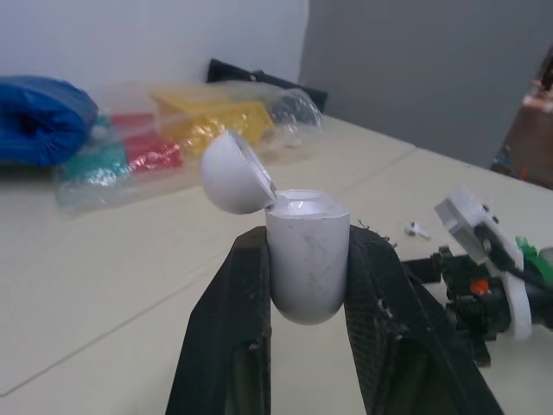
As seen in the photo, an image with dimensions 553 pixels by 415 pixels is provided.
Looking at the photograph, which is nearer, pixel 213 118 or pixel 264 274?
pixel 264 274

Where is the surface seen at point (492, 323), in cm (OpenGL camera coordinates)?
(14.7, -8.0, -22.9)

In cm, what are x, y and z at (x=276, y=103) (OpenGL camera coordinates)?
(-0.3, 16.1, -52.3)

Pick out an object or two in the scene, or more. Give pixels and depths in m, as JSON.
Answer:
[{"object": "open-lidded earbud case", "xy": [304, 260], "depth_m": 0.076}]

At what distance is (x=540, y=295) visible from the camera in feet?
0.727

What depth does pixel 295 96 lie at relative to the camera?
20.49 inches

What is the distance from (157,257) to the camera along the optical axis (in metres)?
0.319

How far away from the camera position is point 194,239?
0.351 meters

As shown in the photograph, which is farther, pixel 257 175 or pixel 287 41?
pixel 287 41

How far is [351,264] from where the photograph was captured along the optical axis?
80 mm

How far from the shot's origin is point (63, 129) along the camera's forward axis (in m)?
0.356

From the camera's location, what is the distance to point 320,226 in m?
0.074

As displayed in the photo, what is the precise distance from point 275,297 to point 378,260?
0.027 m

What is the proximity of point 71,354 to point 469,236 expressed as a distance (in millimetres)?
281

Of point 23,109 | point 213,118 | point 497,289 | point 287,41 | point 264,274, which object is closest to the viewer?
point 264,274

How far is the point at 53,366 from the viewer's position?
217 millimetres

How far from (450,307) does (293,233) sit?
0.233 m

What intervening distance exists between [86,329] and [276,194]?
0.748 feet
